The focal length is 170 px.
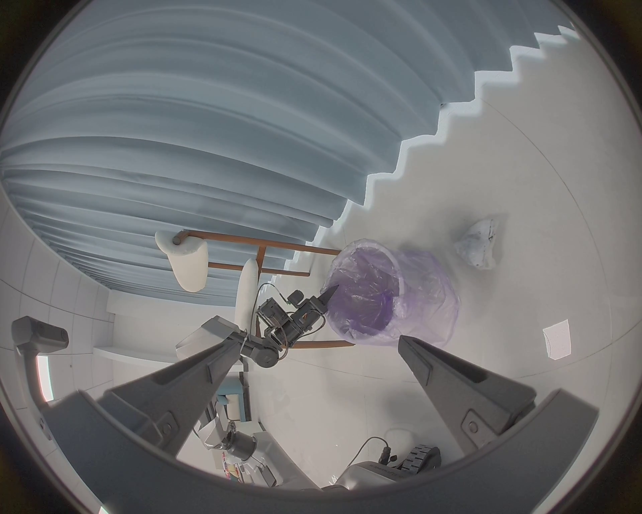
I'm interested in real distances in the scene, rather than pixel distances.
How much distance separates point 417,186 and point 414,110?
0.836 feet

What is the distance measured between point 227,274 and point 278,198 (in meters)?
1.20

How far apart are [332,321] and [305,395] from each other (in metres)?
0.92

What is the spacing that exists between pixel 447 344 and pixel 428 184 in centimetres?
47.3

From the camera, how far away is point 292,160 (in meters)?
0.53

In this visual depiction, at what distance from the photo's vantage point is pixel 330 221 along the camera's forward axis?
37.13 inches

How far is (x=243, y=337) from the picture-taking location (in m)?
0.37

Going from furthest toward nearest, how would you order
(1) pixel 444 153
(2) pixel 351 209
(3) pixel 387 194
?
1. (2) pixel 351 209
2. (3) pixel 387 194
3. (1) pixel 444 153

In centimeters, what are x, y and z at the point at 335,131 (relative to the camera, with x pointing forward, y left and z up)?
(45.6, -4.5, 38.3)

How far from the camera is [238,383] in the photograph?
220.1cm

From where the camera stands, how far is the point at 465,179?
0.36 m

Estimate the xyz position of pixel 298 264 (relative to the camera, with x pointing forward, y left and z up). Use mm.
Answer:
(1253, 161, -49)

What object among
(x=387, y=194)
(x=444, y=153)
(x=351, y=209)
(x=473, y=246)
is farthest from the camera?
(x=351, y=209)

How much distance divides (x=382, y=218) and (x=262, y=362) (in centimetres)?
62.5

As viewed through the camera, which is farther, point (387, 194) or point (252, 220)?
point (252, 220)

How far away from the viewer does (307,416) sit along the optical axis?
34.26 inches

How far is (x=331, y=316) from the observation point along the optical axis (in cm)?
41.2

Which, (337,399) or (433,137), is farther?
(337,399)

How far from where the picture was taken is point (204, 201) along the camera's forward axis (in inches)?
27.11

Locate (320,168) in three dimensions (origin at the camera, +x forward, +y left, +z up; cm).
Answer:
(58.4, 0.0, 32.2)

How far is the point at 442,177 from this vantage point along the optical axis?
1.406ft

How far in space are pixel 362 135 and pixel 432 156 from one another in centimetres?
24.0
